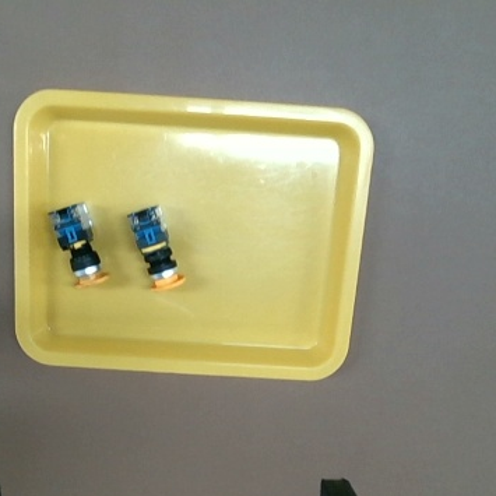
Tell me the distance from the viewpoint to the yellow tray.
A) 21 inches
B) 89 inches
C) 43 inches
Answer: A) 21 inches
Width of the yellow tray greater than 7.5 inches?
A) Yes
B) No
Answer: A) Yes
